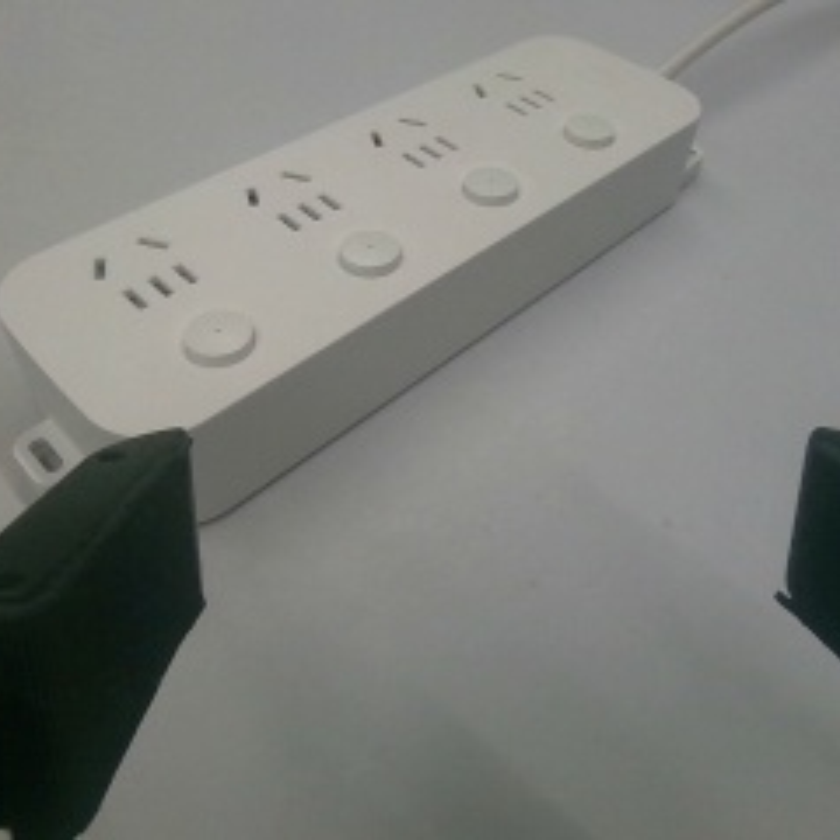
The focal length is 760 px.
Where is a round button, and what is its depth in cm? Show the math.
Location: (222, 330)
Endpoints: (183, 339), (253, 339)
Size in the image = 253 - 183 = 70 px
Actual size ≈ 1.4 cm
Depth = focal length · actual size / size in the image = 760 · 1.4 / 70 = 15.2 cm
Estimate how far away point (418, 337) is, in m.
0.18
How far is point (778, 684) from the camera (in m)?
0.15
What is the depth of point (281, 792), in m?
0.13
